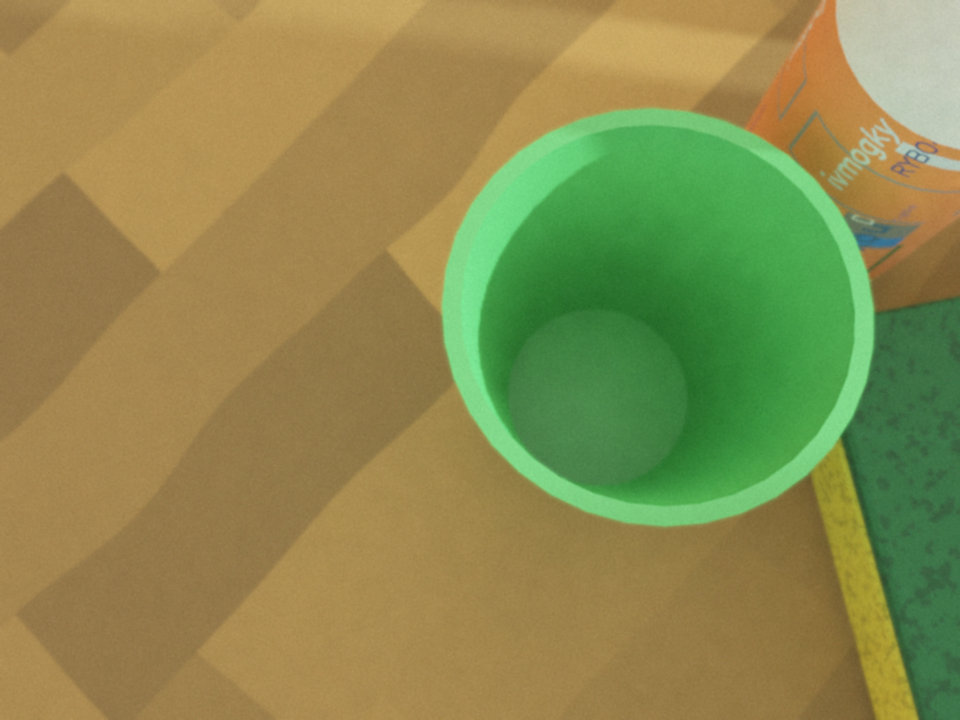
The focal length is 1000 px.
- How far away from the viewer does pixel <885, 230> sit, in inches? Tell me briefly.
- 7.7 inches from the camera.
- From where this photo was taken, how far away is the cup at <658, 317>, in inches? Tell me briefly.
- About 9.2 inches.
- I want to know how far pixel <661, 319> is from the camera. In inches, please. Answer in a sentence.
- I'd say 9.2 inches.
